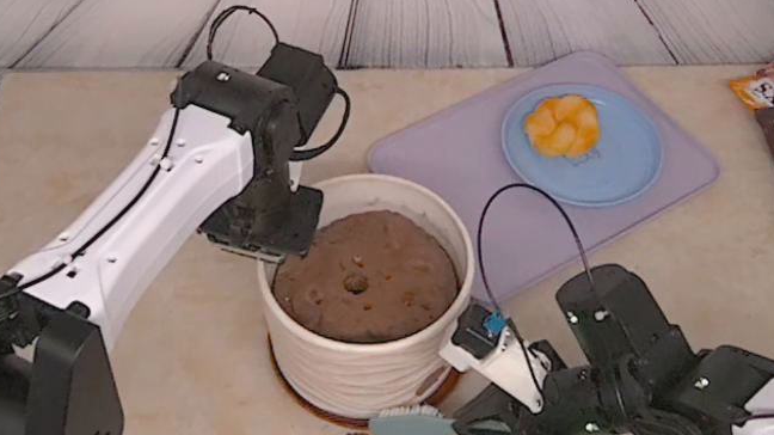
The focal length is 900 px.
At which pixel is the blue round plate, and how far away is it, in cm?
(625, 163), 112.6 cm
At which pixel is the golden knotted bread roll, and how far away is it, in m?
(563, 127), 1.123 m
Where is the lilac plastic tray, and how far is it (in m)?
(681, 166), 1.119 m
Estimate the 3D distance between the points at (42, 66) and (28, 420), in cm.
85.5
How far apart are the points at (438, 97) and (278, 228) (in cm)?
49.9
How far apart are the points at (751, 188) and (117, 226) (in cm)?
84.5
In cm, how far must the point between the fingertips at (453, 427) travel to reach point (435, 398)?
10.5
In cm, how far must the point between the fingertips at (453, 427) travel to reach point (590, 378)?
14.5
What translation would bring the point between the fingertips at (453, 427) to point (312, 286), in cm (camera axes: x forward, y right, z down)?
9.3, -12.9, -10.9
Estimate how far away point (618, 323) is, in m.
0.647
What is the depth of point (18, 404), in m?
0.518
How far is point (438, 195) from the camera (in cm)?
88.8
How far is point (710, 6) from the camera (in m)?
1.196
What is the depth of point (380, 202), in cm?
92.9
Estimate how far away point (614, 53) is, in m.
1.255
